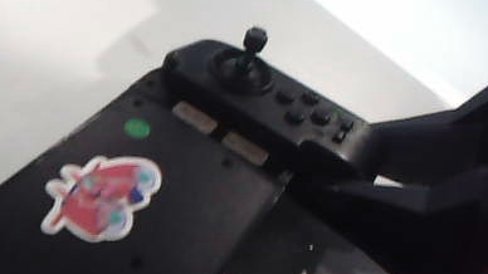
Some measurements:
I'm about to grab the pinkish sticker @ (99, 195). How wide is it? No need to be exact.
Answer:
4 cm
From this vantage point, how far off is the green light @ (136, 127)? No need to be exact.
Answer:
24 cm
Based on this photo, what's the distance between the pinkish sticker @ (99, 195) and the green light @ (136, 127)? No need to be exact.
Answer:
4 cm
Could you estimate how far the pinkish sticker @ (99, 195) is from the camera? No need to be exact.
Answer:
22 cm
